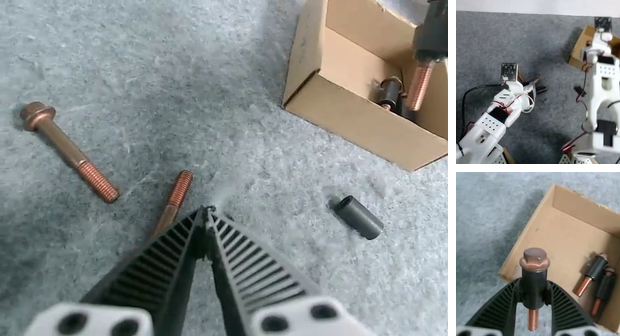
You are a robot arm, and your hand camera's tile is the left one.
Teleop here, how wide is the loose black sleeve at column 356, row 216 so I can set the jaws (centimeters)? 1.8 centimeters
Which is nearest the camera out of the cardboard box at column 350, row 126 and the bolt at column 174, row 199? the bolt
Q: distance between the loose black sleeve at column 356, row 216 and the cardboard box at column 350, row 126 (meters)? 0.082 meters
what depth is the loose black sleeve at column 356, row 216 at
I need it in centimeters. 24.3 centimeters
